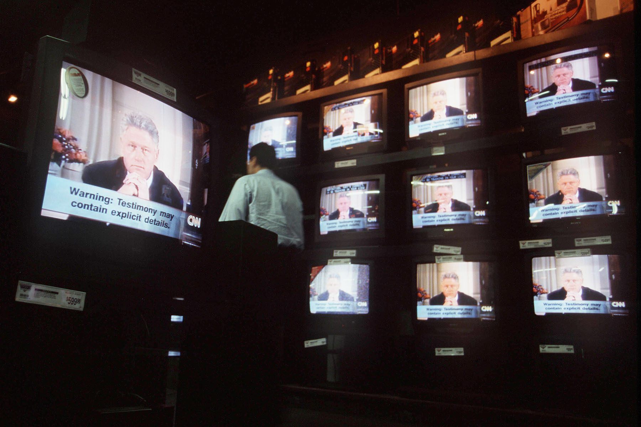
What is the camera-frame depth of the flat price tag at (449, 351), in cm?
249.0
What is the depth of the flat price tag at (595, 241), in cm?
238.1
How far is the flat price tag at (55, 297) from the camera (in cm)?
106.2
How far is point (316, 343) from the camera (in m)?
2.934
